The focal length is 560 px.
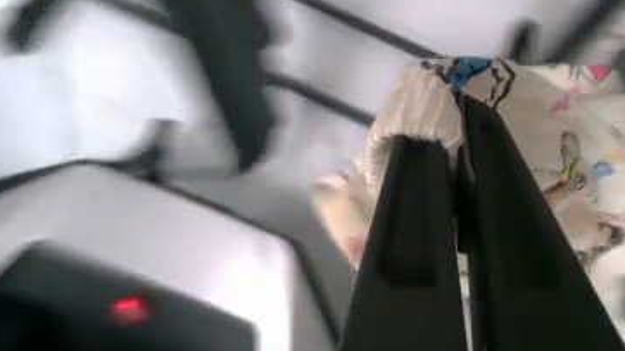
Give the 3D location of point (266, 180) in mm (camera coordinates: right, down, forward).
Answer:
(-66, 6, 870)

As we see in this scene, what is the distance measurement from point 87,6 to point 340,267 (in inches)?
22.52

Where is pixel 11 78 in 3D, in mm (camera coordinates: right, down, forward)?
(-452, -150, 915)

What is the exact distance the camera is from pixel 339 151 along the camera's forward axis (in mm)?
872

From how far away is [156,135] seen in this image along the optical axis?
0.890 metres

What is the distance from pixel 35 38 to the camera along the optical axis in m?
0.912

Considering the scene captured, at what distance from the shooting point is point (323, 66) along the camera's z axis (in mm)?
894

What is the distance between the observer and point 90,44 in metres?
0.917

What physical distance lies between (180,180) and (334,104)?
257 millimetres

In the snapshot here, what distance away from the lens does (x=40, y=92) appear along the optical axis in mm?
909

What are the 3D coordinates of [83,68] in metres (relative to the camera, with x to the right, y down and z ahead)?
(-0.348, -0.167, 0.912)

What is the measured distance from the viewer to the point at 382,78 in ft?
2.904

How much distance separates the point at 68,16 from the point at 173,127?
0.818 ft

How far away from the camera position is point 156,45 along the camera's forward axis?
91.2cm

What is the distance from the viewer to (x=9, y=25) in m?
0.908

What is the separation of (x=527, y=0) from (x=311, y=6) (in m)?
0.367
